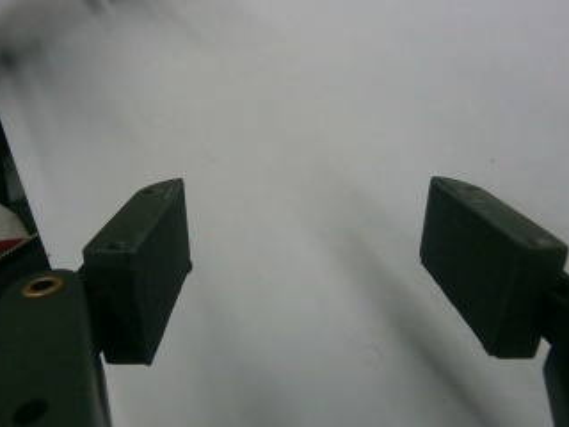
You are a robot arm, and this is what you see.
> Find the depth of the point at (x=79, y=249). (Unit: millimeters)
The camera is 202 mm from the point at (x=79, y=249).
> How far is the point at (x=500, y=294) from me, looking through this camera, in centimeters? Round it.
I'd estimate 7 cm.
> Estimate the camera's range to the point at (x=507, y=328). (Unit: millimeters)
75 mm or so.
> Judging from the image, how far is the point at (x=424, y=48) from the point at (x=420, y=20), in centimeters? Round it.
It comes to 2 cm.
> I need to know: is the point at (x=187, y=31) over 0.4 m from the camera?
Nope
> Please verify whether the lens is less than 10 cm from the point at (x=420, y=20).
Nope
